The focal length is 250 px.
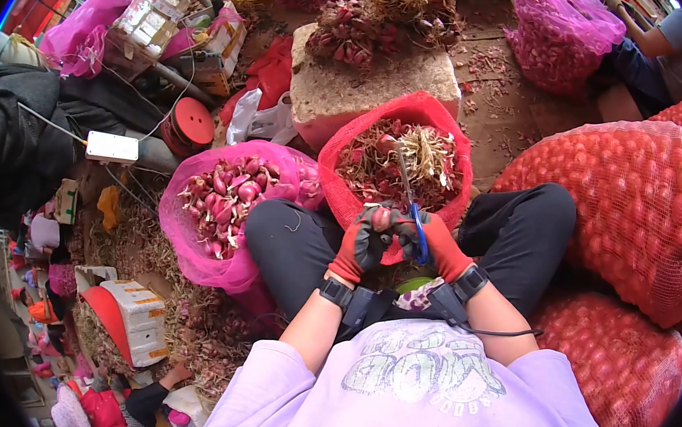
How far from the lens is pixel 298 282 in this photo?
0.43m

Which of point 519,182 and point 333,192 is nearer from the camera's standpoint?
point 333,192

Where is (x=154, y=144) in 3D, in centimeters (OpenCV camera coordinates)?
(-82.1, -28.7, 85.5)

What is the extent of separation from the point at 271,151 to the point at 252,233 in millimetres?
221

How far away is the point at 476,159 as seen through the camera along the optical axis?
807mm

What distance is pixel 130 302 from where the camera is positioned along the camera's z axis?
900 millimetres

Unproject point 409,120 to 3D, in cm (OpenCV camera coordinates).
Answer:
(17.0, -23.0, 58.0)

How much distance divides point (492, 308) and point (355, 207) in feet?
1.14

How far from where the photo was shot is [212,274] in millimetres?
481

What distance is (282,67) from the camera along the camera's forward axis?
98.9 cm

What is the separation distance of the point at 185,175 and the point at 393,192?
0.51 metres

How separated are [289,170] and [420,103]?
1.137 ft

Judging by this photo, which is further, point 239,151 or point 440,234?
point 239,151

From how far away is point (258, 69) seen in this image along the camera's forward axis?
0.98 metres

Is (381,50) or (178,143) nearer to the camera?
(381,50)

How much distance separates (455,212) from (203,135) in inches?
42.94

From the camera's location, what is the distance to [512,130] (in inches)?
31.35

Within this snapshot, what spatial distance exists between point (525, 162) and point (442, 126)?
329mm

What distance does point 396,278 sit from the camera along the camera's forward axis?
83.0 centimetres

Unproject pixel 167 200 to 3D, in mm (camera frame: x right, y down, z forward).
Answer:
(-439, -27, 529)

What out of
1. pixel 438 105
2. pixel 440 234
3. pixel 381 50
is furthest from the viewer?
pixel 381 50

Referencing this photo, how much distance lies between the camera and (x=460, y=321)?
1.063 feet

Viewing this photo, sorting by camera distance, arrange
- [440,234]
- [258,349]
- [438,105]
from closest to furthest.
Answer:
[258,349]
[440,234]
[438,105]
